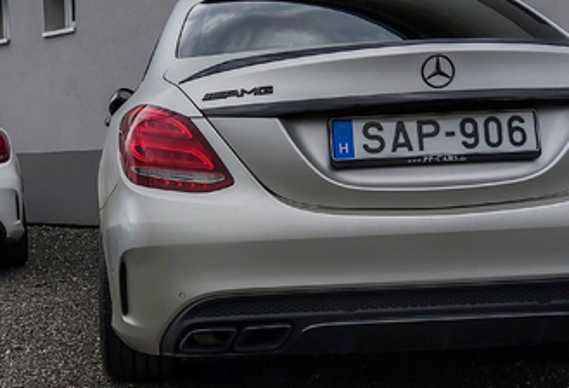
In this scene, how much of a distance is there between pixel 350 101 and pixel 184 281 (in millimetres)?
653

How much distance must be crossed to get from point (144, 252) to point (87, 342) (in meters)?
1.78

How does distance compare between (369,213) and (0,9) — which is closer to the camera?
(369,213)

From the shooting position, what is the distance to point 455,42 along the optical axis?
8.34 feet

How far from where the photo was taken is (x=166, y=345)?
2486 millimetres

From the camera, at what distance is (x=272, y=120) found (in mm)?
2438

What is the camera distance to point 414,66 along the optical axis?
8.08ft

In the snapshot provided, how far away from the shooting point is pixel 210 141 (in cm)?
247

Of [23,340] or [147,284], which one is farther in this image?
[23,340]

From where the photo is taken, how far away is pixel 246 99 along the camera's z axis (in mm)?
2461

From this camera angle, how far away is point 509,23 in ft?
10.3

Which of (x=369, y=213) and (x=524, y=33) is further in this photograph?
(x=524, y=33)

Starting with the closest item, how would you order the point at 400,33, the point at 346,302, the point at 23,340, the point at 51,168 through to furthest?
1. the point at 346,302
2. the point at 400,33
3. the point at 23,340
4. the point at 51,168

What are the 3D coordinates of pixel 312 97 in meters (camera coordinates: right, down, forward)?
(0.07, -0.25, 2.42)

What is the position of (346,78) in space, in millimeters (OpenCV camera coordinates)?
(166, -307, 2444)

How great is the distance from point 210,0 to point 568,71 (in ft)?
4.73

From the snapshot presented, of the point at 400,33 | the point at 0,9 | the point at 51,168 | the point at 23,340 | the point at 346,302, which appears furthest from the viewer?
the point at 0,9

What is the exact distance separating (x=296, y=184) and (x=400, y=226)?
0.30 meters

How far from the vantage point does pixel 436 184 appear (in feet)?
8.00

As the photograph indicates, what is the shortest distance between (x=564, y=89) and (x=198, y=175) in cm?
102

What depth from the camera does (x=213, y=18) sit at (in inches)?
128

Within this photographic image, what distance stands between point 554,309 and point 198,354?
3.16ft

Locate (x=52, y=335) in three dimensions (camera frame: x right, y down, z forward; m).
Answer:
(-1.10, 0.67, 4.27)
